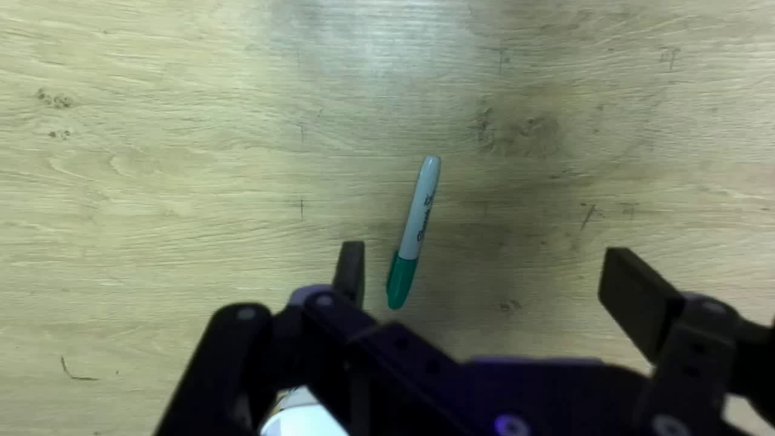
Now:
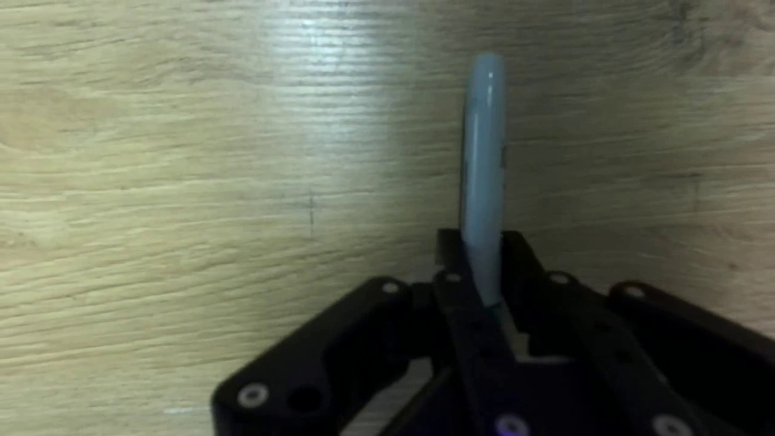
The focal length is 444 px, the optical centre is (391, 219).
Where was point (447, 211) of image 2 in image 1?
[365, 211]
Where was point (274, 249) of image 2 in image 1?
[285, 224]
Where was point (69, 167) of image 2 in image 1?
[191, 183]
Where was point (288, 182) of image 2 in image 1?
[291, 195]
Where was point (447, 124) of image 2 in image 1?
[365, 173]
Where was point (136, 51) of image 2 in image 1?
[219, 132]
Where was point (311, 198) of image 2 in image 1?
[301, 202]
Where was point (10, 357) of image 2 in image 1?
[170, 262]
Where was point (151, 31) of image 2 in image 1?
[226, 124]
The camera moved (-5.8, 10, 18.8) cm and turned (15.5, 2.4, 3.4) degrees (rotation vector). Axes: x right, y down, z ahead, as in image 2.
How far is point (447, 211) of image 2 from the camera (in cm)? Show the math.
Same point in image 1: (365, 211)
Lens distortion: small
Corrected for the turn = (365, 211) rotated by (-15.5, -2.4, -3.4) degrees = (348, 336)
Shift in y = 336 - 211 = 125 px
Pixels from centre = 336 - 219 = 117 px
Depth = (focal length * move down - pixels from centre * move ahead) / shift = (444 * 10 - 117 * 18.8) / 125 = (4440 - 2199.6) / 125 = 2240.4 / 125 = 17.9 cm
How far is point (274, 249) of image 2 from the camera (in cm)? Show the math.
Same point in image 1: (285, 224)
Lens distortion: small
Corrected for the turn = (285, 224) rotated by (-15.5, -2.4, -3.4) degrees = (264, 356)
Shift in y = 356 - 249 = 107 px
Pixels from centre = 356 - 219 = 137 px
Depth = (focal length * move down - pixels from centre * move ahead) / shift = (444 * 10 - 137 * 18.8) / 107 = (4440 - 2575.6) / 107 = 1864.4 / 107 = 17.4 cm
